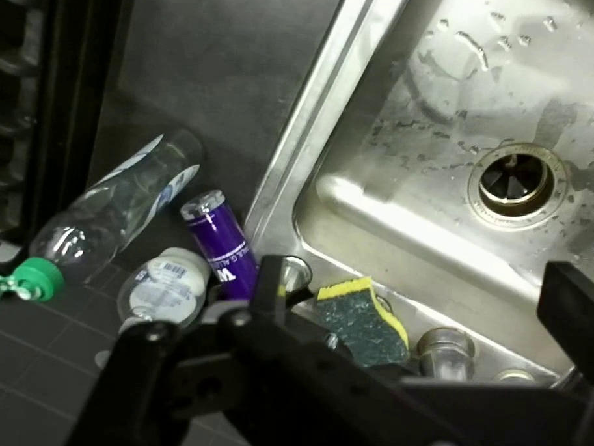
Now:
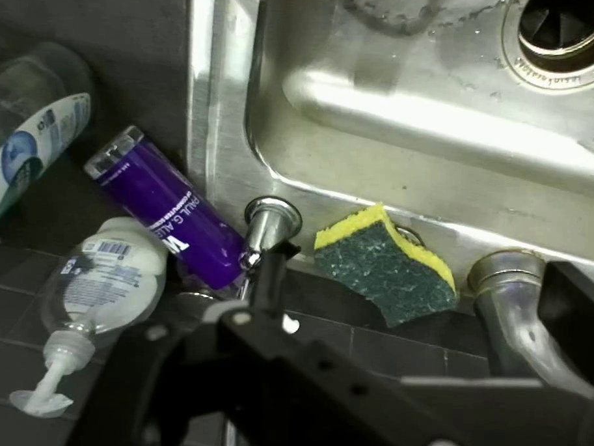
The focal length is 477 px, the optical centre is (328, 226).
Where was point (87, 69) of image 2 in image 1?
[202, 149]
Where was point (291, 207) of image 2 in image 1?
[307, 267]
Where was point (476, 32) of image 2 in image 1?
[452, 177]
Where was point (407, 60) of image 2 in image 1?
[403, 184]
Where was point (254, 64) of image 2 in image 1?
[312, 172]
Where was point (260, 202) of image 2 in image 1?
[287, 258]
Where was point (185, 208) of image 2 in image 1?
[240, 252]
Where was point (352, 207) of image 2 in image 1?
[349, 275]
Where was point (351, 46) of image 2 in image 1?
[367, 167]
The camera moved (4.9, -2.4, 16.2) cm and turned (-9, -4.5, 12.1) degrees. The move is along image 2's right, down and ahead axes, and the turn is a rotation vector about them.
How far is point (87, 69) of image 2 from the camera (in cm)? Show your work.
In image 1: (202, 149)
Lens distortion: small
With the camera's turn undone = (202, 149) rotated by (9, 4.5, -12.1) degrees = (216, 97)
Parallax in x = 216 − 87 = 129 px
Pixels from centre = 216 − 328 = -112 px
Depth = (focal length × move right − pixels from centre × move ahead) ÷ parallax = (477 × 4.9 − (-112) × 16.2) ÷ 129 = (2337.3 − (-1814.4)) ÷ 129 = 4151.7 ÷ 129 = 32.2 cm
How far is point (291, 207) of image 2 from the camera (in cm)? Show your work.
In image 1: (307, 267)
Lens distortion: small
With the camera's turn undone = (307, 267) rotated by (9, 4.5, -12.1) degrees = (345, 192)
Parallax in x = 345 − 291 = 54 px
Pixels from centre = 345 − 328 = 17 px
Depth = (focal length × move right − pixels from centre × move ahead) ÷ parallax = (477 × 4.9 − 17 × 16.2) ÷ 54 = (2337.3 − 275.4) ÷ 54 = 2061.9 ÷ 54 = 38.2 cm
